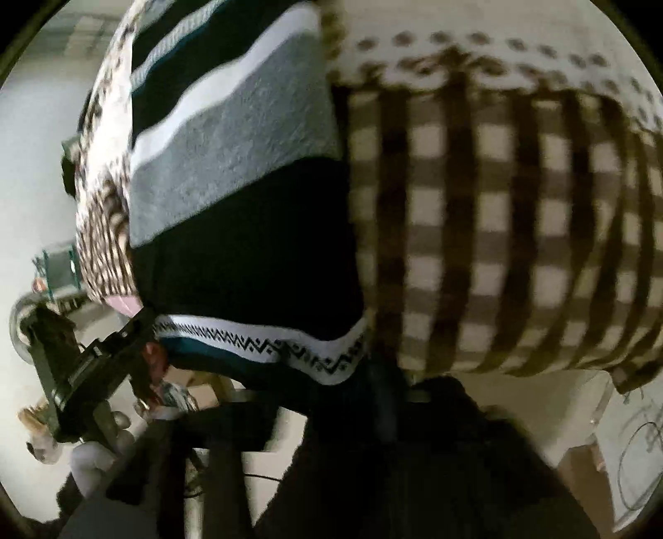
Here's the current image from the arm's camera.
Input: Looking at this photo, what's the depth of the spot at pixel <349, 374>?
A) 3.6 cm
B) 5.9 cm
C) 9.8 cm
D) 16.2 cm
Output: C
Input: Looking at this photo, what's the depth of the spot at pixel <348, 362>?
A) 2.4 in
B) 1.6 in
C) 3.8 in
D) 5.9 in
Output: C
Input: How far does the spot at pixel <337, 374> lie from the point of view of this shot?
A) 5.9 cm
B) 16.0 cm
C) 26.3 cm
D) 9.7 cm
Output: D
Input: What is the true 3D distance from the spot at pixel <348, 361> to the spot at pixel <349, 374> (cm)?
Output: 0.5 cm
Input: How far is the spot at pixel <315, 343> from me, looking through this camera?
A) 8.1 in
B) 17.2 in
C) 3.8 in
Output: C
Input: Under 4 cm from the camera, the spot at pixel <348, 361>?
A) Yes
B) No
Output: B
